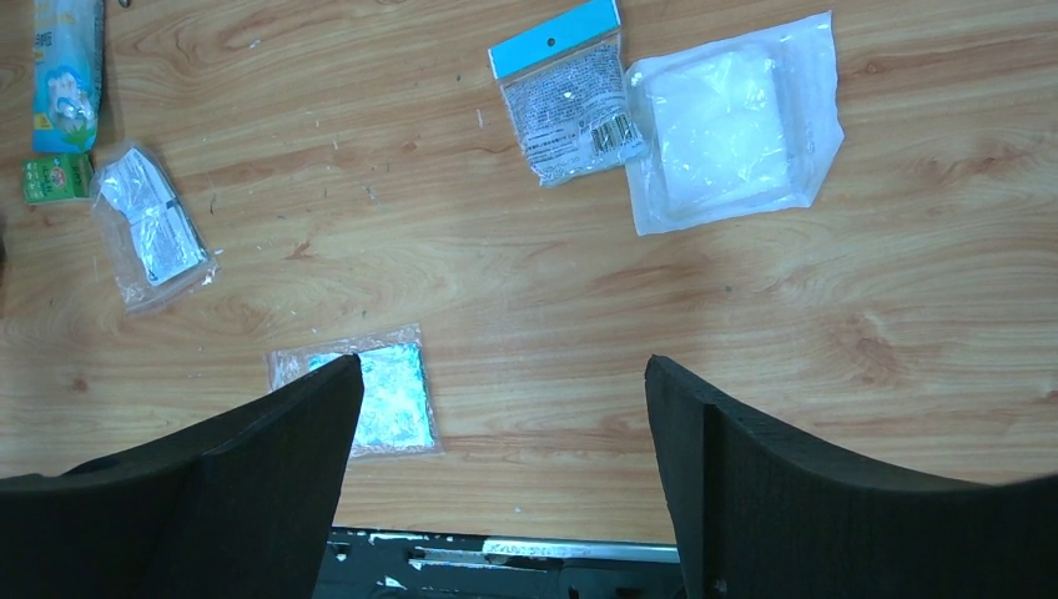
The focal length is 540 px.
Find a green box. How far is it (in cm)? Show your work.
Pixel: (56, 175)
Edges: (55, 155), (60, 201)
Apparent span = sqrt((60 - 55)^2 + (201 - 155)^2) = 46 px
Actual span: about 3.5 cm
Depth = focal length * actual span / apparent span = 540 * 3.5 / 46 = 41.1 cm
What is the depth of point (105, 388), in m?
0.450
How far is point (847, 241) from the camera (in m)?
0.278
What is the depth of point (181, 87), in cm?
39.5
